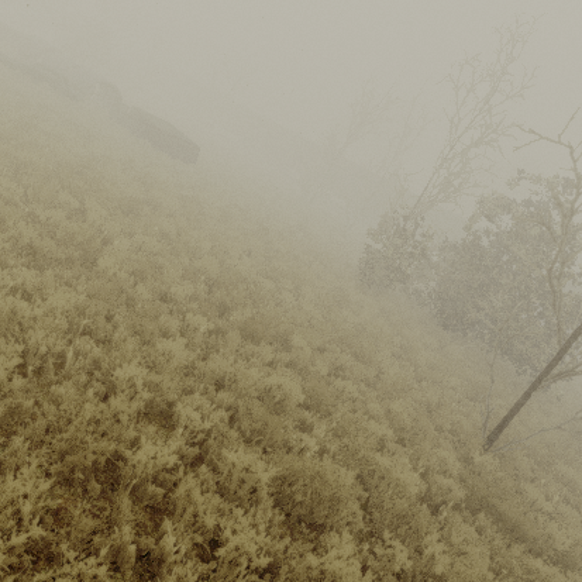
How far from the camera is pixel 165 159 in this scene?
19913mm

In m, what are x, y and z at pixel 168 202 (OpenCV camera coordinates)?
(-3.97, -2.89, 14.03)

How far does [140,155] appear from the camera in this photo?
61.5ft

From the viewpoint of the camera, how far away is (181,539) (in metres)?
4.46

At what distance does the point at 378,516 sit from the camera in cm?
633

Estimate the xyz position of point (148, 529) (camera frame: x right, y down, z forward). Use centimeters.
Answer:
(-140, 228, 463)

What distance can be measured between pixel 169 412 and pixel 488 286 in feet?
44.7

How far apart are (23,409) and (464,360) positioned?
1407 cm

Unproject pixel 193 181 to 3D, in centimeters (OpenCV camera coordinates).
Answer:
(-444, -505, 1977)

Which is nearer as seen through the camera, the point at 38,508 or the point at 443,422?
the point at 38,508

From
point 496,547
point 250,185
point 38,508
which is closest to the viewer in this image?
point 38,508

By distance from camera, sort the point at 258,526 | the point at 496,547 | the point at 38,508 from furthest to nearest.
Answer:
1. the point at 496,547
2. the point at 258,526
3. the point at 38,508

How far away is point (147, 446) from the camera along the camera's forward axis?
16.0ft

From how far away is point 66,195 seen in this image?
945 centimetres

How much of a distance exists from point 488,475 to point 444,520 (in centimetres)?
181

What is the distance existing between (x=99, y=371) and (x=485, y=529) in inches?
243

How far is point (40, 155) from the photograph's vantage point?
37.5 feet

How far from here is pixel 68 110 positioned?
63.2 ft

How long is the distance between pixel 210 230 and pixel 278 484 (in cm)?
987

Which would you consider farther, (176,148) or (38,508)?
(176,148)

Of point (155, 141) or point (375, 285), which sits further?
point (155, 141)
